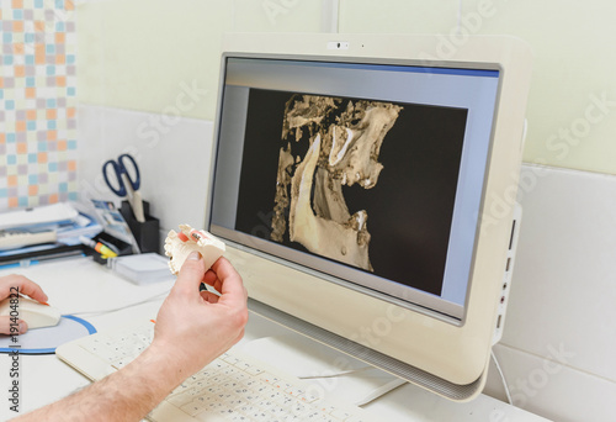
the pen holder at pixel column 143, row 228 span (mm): 97
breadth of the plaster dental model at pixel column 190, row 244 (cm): 6
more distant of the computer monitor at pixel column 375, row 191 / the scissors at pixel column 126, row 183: scissors
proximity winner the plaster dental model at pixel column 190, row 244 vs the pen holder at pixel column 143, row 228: plaster dental model
